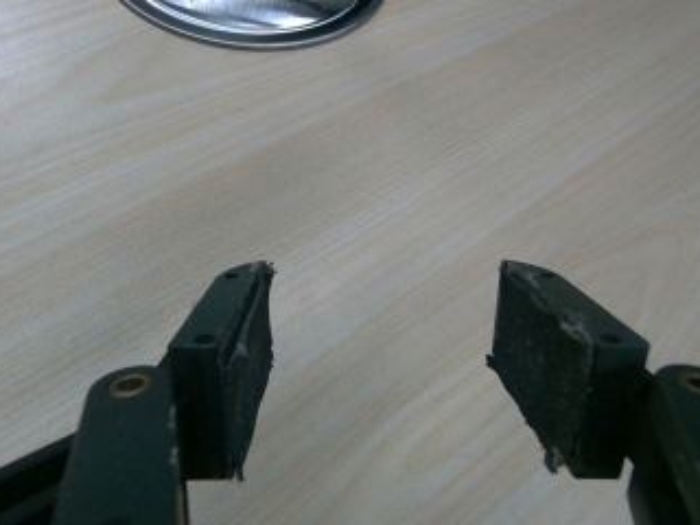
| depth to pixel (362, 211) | 18.6 cm |
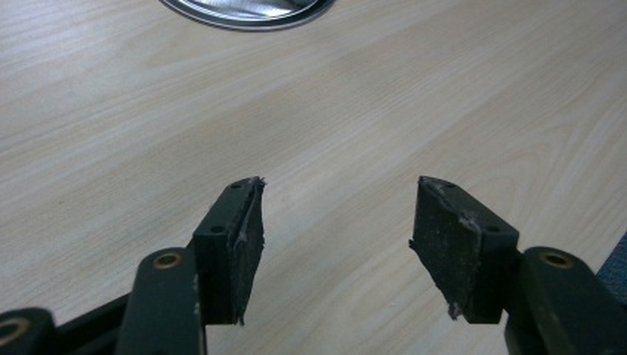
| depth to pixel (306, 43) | 21.9 cm |
